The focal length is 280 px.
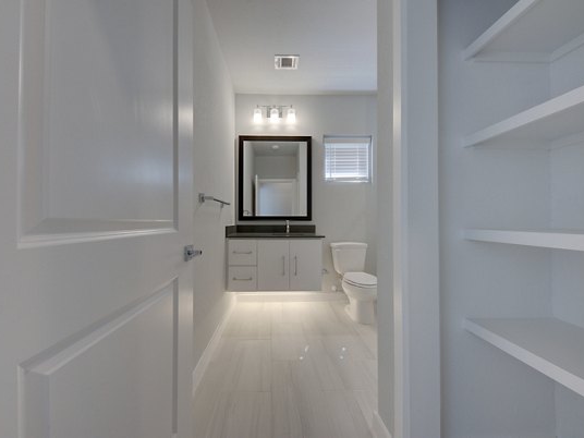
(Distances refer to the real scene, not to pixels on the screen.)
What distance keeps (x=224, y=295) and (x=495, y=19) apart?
102 inches

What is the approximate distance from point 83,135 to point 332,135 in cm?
311

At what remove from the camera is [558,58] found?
1077 mm

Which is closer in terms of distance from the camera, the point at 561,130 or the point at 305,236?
the point at 561,130

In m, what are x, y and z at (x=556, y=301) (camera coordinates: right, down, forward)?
(0.99, 0.31, 1.11)

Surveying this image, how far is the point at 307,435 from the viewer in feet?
4.26

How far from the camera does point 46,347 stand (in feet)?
1.29

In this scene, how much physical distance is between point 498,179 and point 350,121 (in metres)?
2.47

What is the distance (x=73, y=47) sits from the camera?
0.46 meters

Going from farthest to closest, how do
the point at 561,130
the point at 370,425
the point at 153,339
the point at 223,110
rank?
1. the point at 223,110
2. the point at 370,425
3. the point at 561,130
4. the point at 153,339

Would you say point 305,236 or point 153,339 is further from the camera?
point 305,236

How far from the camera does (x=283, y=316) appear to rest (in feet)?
9.36

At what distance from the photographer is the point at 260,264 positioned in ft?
8.99

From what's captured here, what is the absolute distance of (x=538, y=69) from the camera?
1109 millimetres

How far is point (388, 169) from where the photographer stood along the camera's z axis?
3.94 feet

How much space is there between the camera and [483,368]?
109cm

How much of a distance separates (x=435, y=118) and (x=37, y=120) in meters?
1.06

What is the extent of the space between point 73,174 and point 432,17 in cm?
114

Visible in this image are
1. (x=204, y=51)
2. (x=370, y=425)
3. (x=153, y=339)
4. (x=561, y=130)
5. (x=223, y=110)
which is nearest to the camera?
(x=153, y=339)

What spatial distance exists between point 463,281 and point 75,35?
1.31 metres

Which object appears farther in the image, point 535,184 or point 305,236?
point 305,236

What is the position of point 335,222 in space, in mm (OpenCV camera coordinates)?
(497, 44, 3337)

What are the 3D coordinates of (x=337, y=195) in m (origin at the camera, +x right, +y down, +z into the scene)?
(0.52, -0.28, 3.35)
